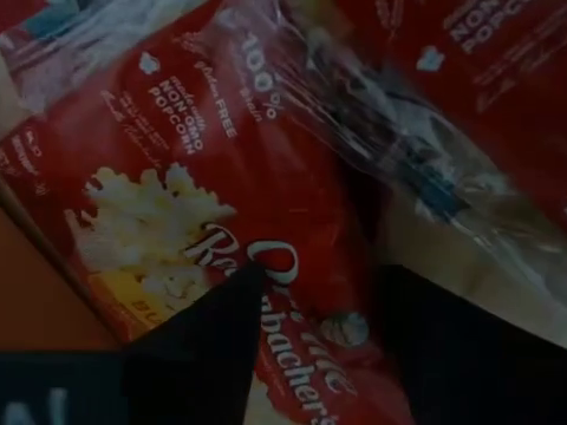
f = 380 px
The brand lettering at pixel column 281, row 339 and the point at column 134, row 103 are 3.0 inches apart.
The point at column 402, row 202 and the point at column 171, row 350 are 2.5 inches apart.
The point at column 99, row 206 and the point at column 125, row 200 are 0.4 inches apart.
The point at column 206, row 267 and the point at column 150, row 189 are 1.0 inches apart.
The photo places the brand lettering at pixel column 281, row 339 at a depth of 4.3 inches.
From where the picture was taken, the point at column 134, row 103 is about 3.8 inches away.
